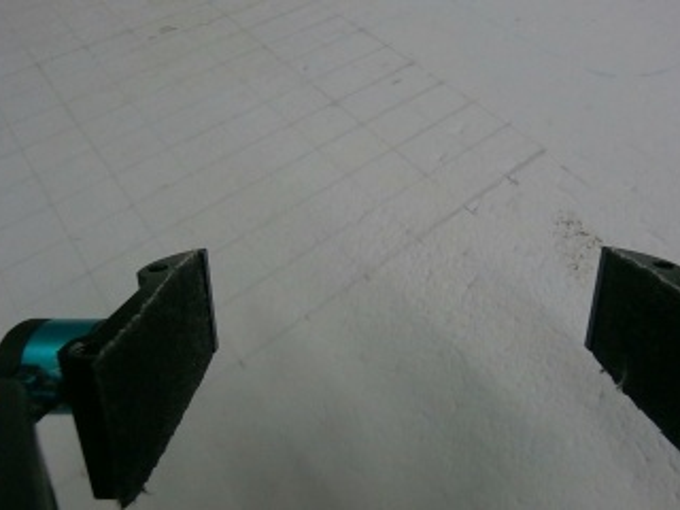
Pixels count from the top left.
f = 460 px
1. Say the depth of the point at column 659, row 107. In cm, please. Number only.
19.9
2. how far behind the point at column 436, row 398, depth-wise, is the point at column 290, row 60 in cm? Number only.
9.8
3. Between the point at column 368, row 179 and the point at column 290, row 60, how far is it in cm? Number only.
8.9
